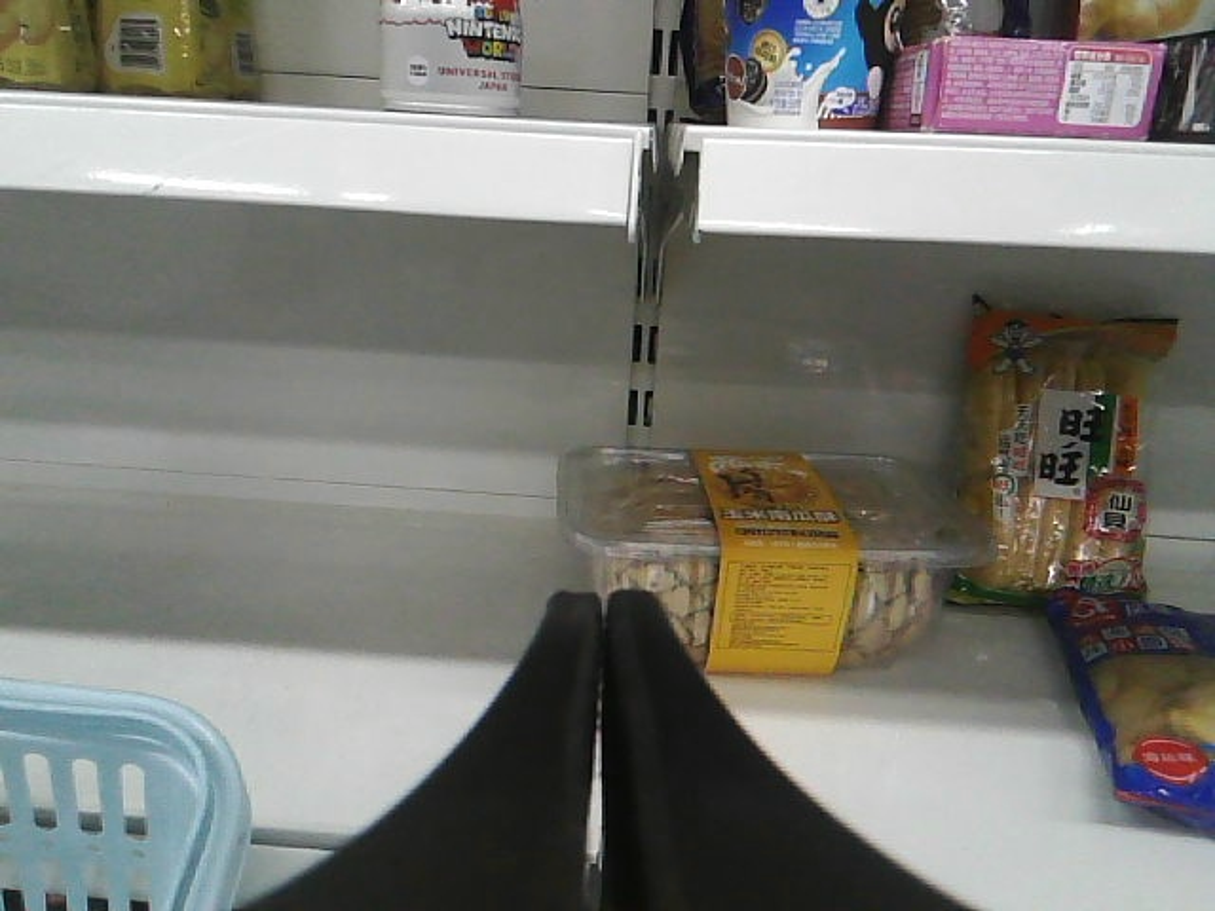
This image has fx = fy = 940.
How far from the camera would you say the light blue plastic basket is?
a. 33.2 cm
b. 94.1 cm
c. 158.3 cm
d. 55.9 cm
a
